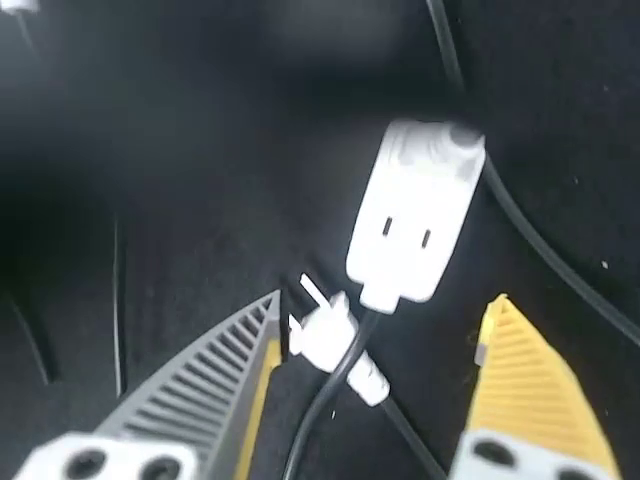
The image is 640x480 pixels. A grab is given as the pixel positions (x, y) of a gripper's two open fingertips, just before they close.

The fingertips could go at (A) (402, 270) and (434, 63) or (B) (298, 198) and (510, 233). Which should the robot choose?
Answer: B

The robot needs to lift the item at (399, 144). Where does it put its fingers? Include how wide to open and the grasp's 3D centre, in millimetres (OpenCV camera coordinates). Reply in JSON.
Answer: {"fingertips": [[325, 192], [481, 237]], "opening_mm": 53, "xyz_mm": [30, -7, 148]}

